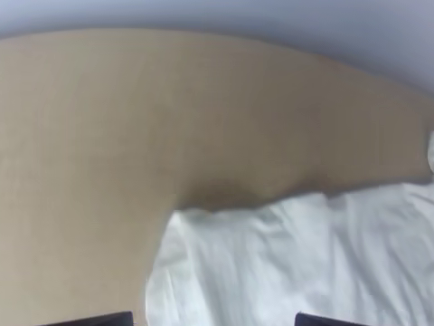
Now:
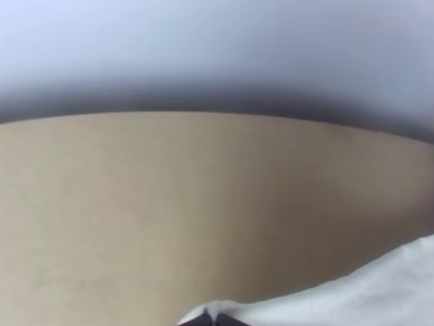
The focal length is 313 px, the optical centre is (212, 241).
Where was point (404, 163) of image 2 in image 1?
[399, 103]
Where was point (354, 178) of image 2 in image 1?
[353, 105]
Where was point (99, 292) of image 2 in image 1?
[110, 175]
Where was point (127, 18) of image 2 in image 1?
out of view
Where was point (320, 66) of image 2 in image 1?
[317, 12]
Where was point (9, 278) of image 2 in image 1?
[16, 164]
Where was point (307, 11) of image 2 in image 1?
out of view
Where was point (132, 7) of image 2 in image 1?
out of view
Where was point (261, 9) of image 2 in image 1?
out of view
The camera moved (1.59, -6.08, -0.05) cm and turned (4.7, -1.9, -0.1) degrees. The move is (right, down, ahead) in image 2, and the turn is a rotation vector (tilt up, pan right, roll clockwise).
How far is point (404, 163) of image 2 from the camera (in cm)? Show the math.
In image 1: (399, 103)
Lens distortion: too large to triangulate
Depth ~ 37.1 cm
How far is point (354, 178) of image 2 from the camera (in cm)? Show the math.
In image 1: (353, 105)
Lens distortion: too large to triangulate
Depth ~ 31.6 cm
